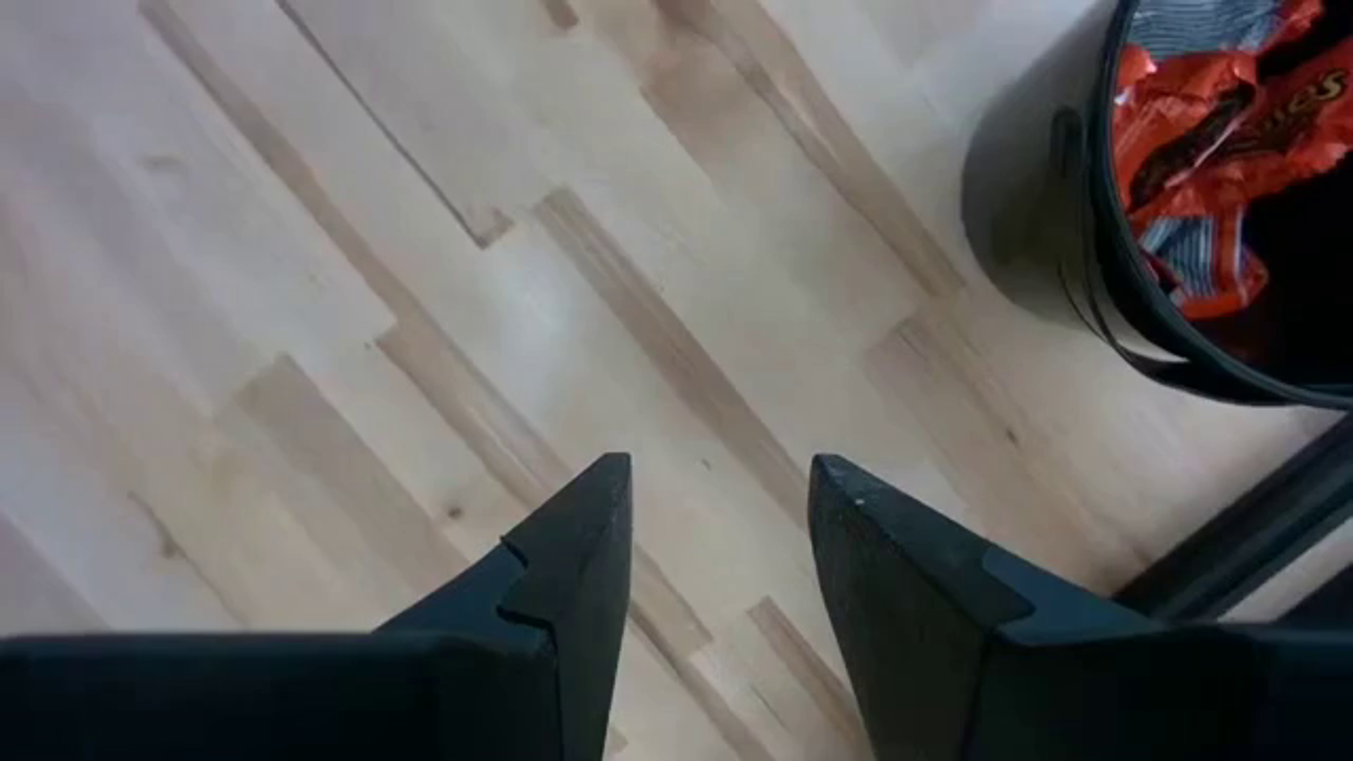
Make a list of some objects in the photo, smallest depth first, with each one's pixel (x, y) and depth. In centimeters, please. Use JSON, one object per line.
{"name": "black bucket", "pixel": [1045, 218], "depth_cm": 19.2}
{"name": "orange candy wrapper", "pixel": [1174, 117], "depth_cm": 20.9}
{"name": "orange candy wrapper", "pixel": [1301, 125], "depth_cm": 21.4}
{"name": "orange candy wrapper", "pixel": [1208, 271], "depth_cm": 25.1}
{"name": "black metal bar", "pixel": [1309, 497], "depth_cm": 27.4}

